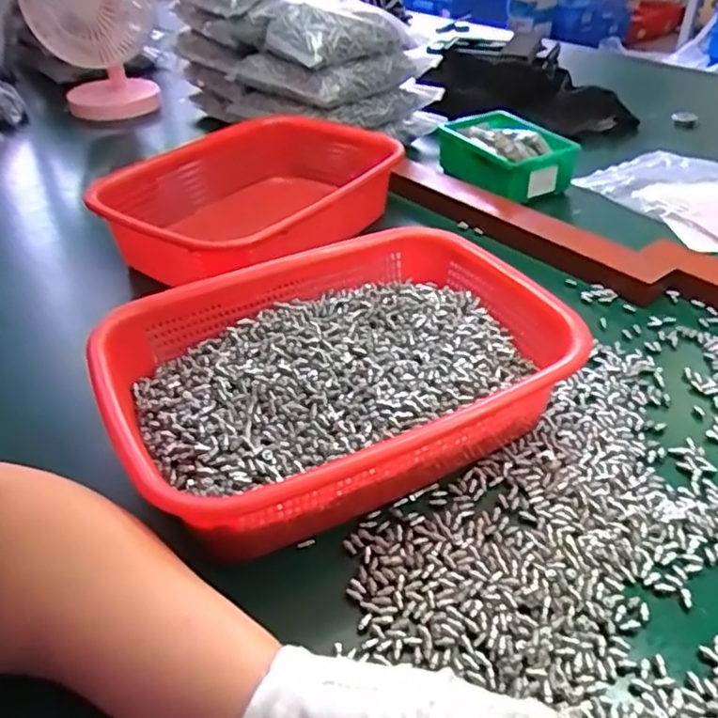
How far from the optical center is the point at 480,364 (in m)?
0.43

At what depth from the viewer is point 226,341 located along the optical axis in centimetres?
44.7

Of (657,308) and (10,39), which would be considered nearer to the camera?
(657,308)

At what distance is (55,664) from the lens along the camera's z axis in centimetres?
28.1

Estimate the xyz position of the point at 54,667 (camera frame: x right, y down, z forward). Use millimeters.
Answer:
(-133, 135, 281)

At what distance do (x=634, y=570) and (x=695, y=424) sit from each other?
0.460ft

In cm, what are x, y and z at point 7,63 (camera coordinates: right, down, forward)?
(-61.0, -51.4, 111.7)

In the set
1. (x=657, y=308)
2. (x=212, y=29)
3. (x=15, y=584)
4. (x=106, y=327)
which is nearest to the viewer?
(x=15, y=584)

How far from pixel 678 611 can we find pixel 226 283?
347 millimetres

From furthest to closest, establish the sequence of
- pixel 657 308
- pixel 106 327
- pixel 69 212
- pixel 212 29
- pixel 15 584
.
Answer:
1. pixel 69 212
2. pixel 212 29
3. pixel 657 308
4. pixel 106 327
5. pixel 15 584

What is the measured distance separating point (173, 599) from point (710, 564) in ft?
0.93

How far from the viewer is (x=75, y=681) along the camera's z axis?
0.909 ft

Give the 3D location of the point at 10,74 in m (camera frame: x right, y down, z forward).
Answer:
(-0.599, -0.489, 1.106)

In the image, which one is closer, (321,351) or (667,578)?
(667,578)

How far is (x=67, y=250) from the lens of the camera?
1119 millimetres

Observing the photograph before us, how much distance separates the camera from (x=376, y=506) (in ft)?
1.23

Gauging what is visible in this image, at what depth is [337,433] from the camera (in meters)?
0.39

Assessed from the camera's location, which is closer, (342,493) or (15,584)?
(15,584)

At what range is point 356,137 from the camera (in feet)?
2.38

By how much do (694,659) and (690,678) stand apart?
0.037 feet

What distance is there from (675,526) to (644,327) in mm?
208

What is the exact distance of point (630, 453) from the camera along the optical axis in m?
0.41

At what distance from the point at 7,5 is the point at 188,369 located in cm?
95.4
